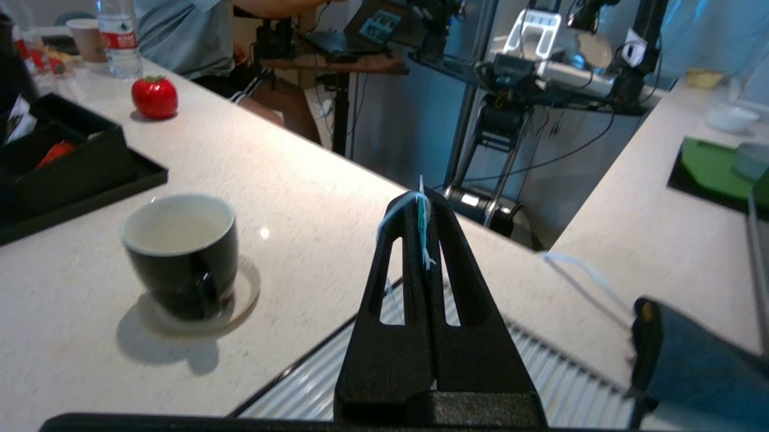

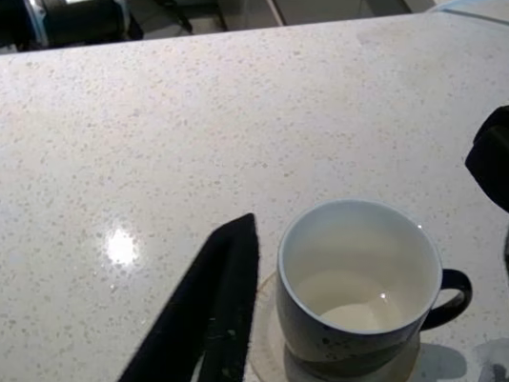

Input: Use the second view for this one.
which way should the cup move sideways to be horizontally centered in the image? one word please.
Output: left
